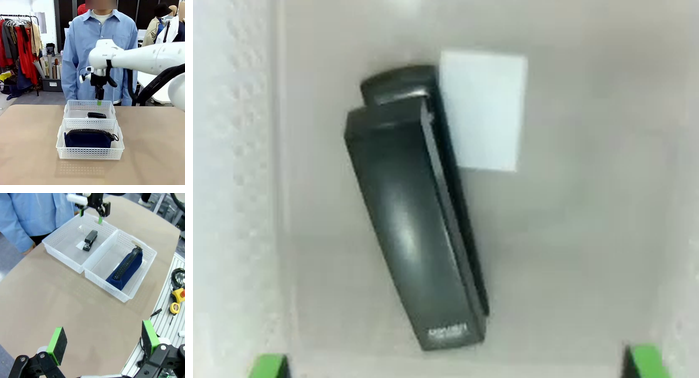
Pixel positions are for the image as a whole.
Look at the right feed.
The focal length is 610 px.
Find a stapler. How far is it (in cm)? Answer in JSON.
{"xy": [418, 229], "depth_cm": 22.0}
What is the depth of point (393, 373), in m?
0.29
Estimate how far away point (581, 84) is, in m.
0.25
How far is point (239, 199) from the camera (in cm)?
23.6
